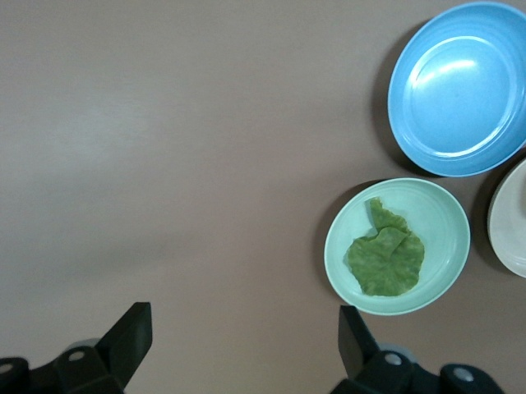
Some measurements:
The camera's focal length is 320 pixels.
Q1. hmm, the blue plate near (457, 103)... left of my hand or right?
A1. Should be right.

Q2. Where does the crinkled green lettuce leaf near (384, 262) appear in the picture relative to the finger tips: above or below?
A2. In the picture, the crinkled green lettuce leaf near (384, 262) is above the finger tips.

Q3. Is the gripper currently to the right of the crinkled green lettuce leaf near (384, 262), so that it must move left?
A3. no

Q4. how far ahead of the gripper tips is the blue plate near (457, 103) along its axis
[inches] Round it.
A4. 10 inches along the approach axis.

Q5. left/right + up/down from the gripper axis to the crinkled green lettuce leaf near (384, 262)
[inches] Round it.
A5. It's 7 inches right and 2 inches down in the gripper's frame.

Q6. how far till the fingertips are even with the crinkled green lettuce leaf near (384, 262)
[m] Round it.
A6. 0.28 metres forward.

